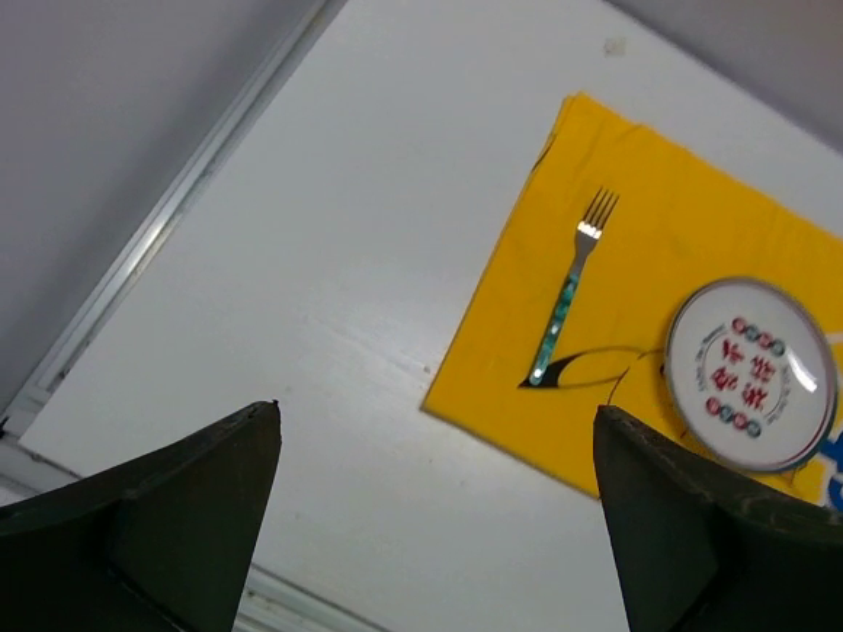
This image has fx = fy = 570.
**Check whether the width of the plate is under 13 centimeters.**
no

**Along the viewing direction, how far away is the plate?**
58.4 centimeters

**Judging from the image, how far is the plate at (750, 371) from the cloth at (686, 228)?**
16.3 centimeters

